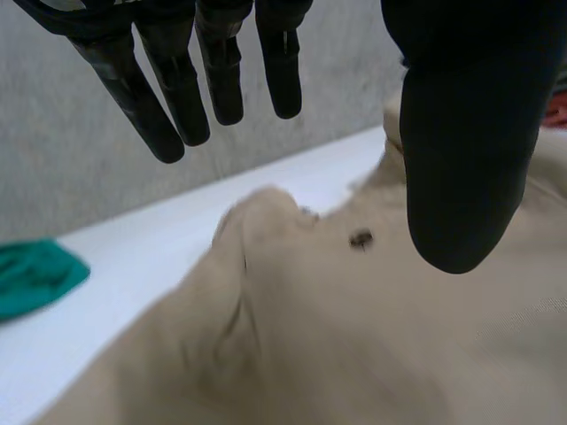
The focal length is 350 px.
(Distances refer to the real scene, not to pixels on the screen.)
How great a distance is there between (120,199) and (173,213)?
0.141 m

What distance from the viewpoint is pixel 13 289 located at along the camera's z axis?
37.5 centimetres

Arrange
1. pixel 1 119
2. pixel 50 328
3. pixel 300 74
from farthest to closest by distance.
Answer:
pixel 300 74, pixel 1 119, pixel 50 328

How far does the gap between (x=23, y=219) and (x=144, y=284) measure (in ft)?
1.241

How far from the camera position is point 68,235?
63.5cm

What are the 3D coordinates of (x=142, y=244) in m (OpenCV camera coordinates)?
(-0.205, 0.042, 0.501)

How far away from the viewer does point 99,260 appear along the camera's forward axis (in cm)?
47.2

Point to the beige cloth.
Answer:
(354, 336)

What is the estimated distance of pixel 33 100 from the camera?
0.571 m

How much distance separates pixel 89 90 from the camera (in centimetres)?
60.2

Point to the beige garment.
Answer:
(301, 319)

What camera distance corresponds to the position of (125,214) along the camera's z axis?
66.9 centimetres

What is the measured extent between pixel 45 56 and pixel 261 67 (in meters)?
0.384

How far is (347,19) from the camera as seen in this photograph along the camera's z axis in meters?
0.790

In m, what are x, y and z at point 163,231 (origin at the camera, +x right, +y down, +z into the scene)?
(-0.186, 0.025, 0.534)

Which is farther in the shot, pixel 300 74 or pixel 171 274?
pixel 300 74

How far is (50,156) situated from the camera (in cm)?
60.1

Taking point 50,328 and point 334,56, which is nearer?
point 50,328

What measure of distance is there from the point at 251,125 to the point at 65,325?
1.741ft
